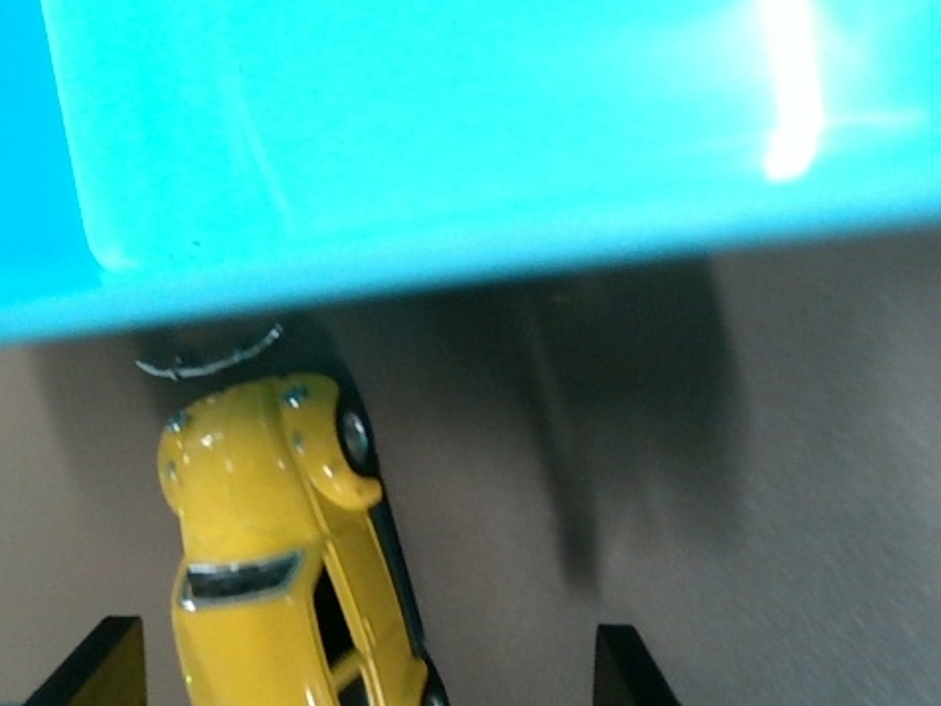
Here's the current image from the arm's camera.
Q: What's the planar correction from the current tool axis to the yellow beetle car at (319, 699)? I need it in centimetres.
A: left 1 centimeter; down 0 centimeters
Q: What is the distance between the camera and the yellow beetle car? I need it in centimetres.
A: roughly 15 centimeters
